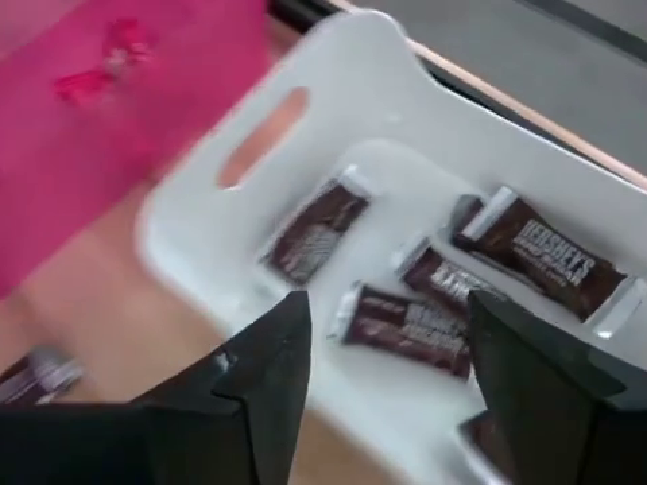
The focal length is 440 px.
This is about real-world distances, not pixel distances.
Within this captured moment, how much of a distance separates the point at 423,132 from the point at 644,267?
11.8 centimetres

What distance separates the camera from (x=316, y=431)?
0.655ft

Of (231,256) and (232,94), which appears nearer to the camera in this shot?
(231,256)

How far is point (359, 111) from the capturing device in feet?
0.727

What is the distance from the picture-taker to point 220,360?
71mm

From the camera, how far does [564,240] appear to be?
18.9 cm

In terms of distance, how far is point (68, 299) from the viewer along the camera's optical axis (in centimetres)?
24.6

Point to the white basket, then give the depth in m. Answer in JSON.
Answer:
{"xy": [333, 81], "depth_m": 0.199}

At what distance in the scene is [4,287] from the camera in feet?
0.821

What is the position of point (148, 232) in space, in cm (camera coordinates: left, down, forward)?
(6.0, -0.4, 15.7)

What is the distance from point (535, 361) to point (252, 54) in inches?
9.32

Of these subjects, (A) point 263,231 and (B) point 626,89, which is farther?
(B) point 626,89

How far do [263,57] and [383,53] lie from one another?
0.100 meters

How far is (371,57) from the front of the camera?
0.193 meters

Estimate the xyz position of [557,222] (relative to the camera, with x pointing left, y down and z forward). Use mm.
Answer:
(-109, -9, 196)

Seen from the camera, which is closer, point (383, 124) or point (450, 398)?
point (450, 398)

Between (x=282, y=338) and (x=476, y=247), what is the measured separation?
0.148 meters

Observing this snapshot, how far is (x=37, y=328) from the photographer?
0.243m
